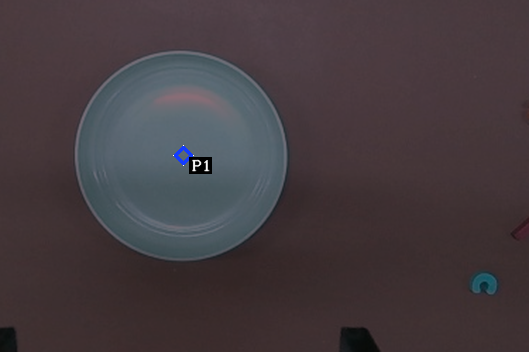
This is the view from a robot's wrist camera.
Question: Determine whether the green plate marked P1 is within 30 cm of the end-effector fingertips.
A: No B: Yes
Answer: A

